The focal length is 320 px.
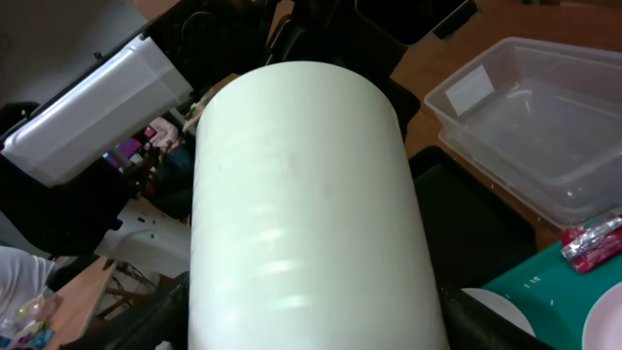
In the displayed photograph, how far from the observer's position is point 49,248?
12.09 inches

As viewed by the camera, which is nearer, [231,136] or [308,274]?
[308,274]

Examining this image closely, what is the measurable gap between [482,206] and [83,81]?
0.513m

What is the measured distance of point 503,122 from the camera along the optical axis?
0.561m

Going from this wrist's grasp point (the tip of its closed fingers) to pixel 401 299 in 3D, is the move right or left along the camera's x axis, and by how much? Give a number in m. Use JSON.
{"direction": "right", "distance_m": 0.020}

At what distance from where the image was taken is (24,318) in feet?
4.648

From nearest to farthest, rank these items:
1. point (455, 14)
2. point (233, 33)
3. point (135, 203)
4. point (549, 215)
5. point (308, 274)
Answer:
point (308, 274) < point (455, 14) < point (233, 33) < point (135, 203) < point (549, 215)

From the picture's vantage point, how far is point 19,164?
0.269 metres

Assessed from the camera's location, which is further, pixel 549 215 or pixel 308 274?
pixel 549 215

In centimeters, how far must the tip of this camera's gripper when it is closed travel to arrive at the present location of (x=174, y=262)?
32.2

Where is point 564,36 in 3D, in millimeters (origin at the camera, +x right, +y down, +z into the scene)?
(507, -272, 619)

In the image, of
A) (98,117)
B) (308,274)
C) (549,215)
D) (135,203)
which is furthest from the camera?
(549,215)

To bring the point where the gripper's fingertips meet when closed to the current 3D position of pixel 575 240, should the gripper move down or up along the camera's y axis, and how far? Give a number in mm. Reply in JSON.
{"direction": "down", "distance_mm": 40}

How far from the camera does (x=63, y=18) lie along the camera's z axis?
295.3 cm

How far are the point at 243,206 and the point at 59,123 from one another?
0.267 m

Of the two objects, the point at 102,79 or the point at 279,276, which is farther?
the point at 102,79

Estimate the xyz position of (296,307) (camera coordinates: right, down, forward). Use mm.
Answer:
(-2, 26, 60)

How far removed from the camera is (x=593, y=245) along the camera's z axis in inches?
13.33

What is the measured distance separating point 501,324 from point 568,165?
0.496 metres

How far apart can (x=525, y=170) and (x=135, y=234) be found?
45.4 centimetres

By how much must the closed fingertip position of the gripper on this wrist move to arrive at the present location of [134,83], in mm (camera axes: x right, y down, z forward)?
(-134, -105, 147)

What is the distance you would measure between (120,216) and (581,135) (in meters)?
0.613

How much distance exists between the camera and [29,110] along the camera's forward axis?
0.278 metres

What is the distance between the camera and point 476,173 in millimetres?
526

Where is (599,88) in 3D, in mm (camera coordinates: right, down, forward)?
(415, -121, 446)

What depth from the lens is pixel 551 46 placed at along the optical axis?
0.471 m

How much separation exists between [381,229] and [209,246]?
0.134ft
